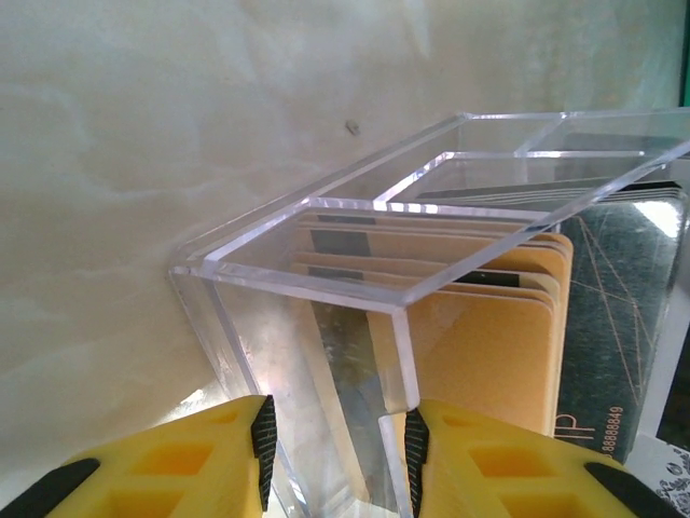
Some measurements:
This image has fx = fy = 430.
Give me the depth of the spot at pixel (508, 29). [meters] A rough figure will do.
0.13 m
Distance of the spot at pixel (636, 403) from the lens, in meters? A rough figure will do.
0.10 m
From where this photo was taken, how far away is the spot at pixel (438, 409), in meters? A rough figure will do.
0.08 m
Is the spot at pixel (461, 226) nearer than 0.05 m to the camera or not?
nope
